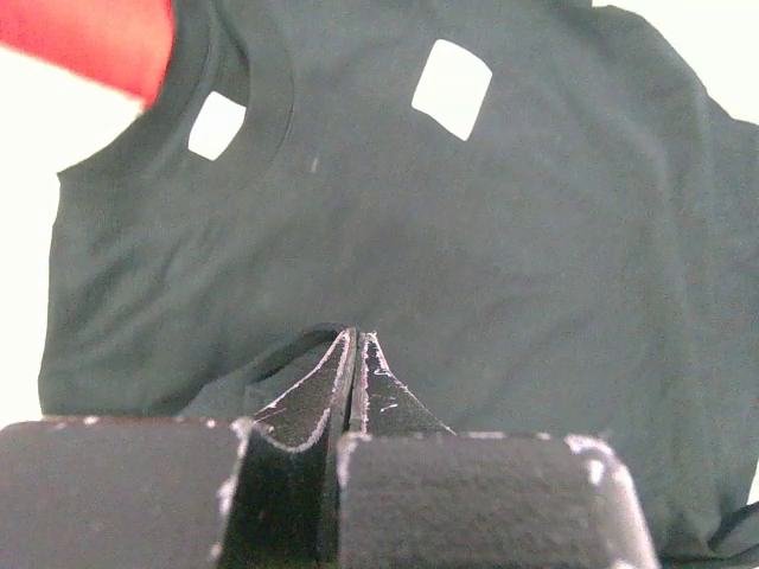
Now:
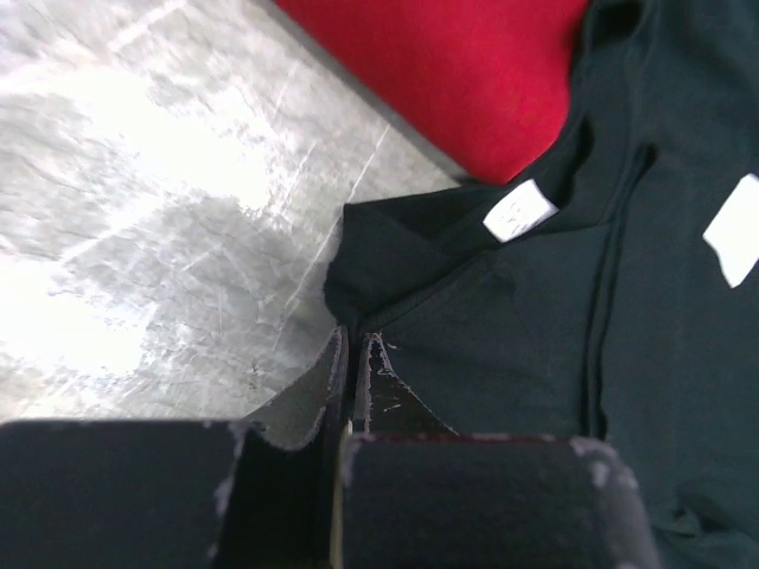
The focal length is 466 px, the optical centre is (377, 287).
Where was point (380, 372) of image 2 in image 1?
on the gripper
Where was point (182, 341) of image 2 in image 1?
out of view
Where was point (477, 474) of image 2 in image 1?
on the gripper
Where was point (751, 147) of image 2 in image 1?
[419, 24]
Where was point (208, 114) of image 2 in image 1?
out of view
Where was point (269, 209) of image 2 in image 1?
out of view
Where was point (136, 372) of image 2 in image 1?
out of view
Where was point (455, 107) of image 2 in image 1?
[79, 49]
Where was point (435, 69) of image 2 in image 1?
[45, 24]
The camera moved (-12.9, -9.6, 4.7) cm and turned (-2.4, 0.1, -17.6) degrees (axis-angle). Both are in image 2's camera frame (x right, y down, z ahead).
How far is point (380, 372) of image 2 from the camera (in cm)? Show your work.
Same point in image 1: it moves with the camera, so can't triangulate
Estimated depth: about 10.6 cm
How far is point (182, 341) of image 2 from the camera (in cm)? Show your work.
Same point in image 1: out of view, so can't triangulate
Estimated depth: about 17.5 cm
